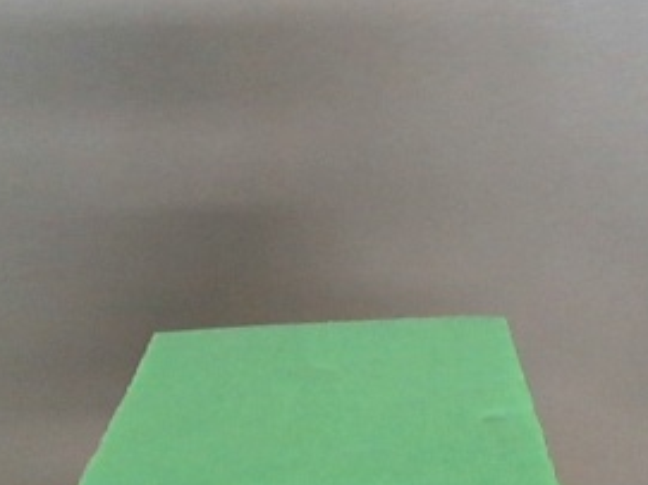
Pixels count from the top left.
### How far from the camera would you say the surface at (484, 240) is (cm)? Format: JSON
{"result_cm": 29.7}

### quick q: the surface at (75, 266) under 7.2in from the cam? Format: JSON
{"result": false}

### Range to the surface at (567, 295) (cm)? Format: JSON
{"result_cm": 29.8}

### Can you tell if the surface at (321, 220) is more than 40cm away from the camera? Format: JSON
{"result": false}

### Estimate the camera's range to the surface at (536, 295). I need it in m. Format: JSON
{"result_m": 0.300}

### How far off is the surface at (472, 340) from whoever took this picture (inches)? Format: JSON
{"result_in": 5.9}

